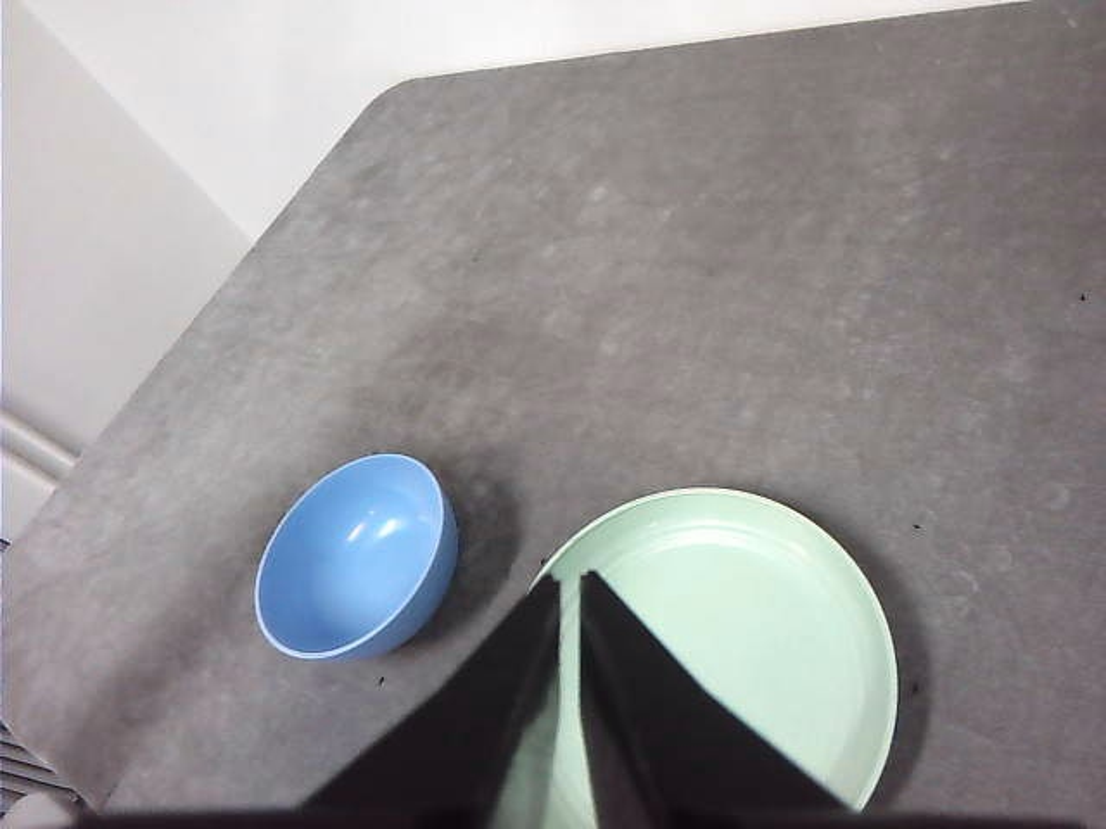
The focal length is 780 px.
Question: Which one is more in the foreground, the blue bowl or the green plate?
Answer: The blue bowl and the green plate differ in depth, and the closer of them is the green plate.

